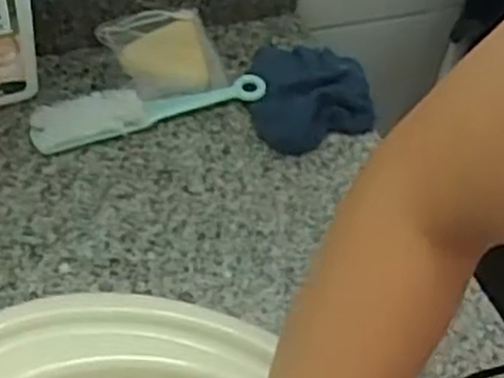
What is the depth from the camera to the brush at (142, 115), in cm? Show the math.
Edges: (30, 138), (262, 77)
True span parallel to the image plane ≈ 20.8 cm
Span in the image = √((262 - 30)² + (138 - 77)²) = 240 px
Focal length ≈ 810 px
Depth = focal length · true span / span in the image = 810 · 20.8 / 240 = 70.2 cm
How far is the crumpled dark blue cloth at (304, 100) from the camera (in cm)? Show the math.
Edges: (248, 106), (374, 106)
True span parallel to the image plane ≈ 11.2 cm
Span in the image = 374 - 248 = 126 px
Depth = focal length · true span / span in the image = 810 · 11.2 / 126 = 72.0 cm
